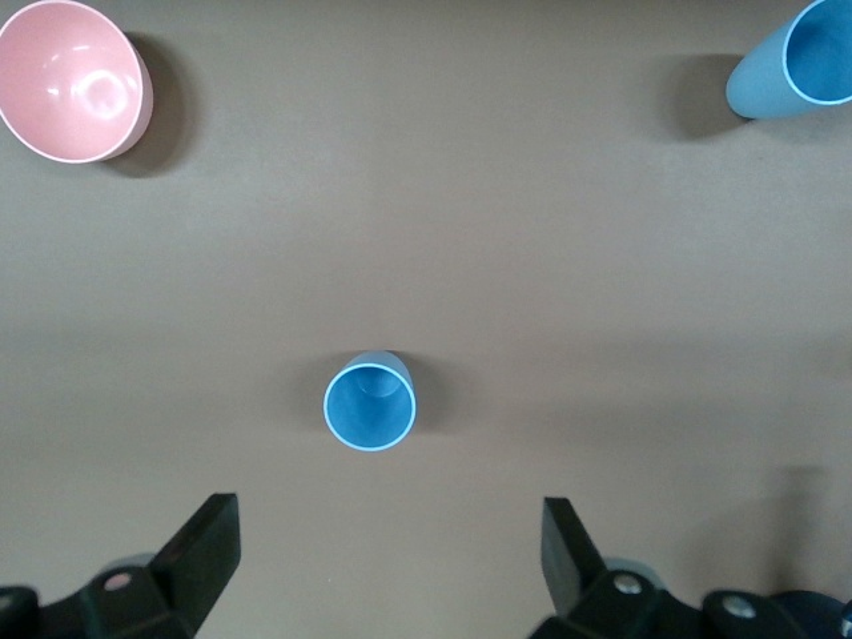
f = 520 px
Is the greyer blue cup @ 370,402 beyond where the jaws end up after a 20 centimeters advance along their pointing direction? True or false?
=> true
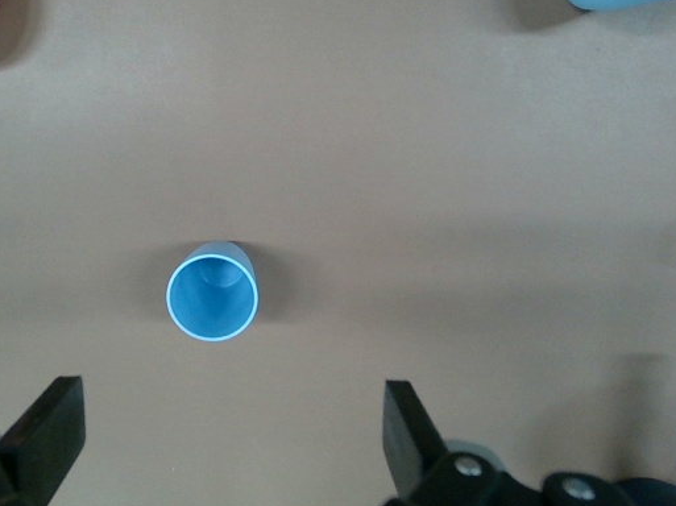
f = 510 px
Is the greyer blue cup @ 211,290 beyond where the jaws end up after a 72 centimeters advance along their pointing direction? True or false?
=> false
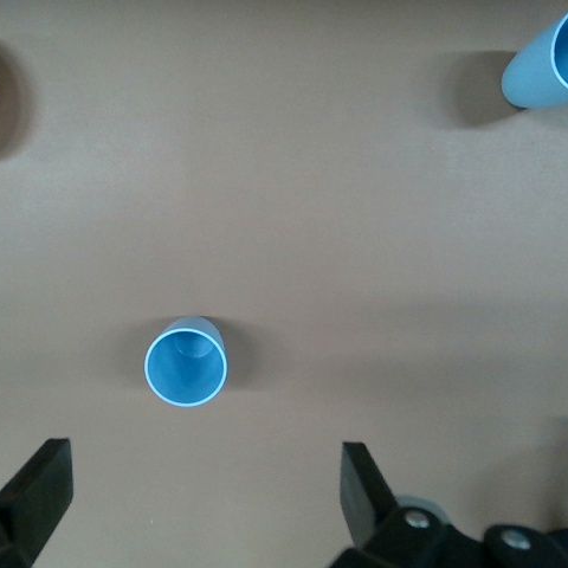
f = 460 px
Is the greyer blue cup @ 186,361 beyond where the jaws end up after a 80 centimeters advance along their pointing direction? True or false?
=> false
